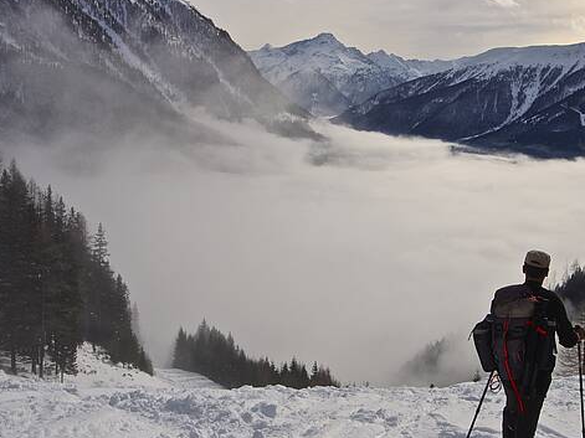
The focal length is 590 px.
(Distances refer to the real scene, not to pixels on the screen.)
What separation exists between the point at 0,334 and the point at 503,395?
3952 centimetres

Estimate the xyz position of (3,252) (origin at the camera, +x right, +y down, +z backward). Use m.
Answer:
(-20.81, 2.46, -45.68)

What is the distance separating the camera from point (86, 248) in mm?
72985

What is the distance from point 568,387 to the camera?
13.4 m

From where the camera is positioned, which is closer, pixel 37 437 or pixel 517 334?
pixel 517 334

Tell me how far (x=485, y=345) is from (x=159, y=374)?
74.3 meters

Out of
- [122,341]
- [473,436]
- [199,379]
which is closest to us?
[473,436]

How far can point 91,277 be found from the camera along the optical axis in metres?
66.9

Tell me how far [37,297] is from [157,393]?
36.2 metres

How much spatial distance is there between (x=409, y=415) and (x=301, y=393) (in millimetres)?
2954

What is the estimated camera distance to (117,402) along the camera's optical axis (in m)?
12.2

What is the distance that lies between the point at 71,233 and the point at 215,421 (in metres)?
59.9

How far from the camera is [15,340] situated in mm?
44110

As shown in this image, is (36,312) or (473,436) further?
(36,312)

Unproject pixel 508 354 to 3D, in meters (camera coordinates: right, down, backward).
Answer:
(2.63, 1.65, -6.88)

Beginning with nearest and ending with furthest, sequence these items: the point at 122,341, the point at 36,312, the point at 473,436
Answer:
the point at 473,436, the point at 36,312, the point at 122,341

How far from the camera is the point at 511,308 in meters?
6.85

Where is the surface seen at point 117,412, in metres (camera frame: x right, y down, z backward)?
(-3.21, 3.61, -11.41)

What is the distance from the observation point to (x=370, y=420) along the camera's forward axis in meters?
11.1

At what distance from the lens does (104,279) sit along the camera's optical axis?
7002cm

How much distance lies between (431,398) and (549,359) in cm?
674

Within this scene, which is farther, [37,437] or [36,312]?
[36,312]

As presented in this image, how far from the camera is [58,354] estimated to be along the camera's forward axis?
156 feet
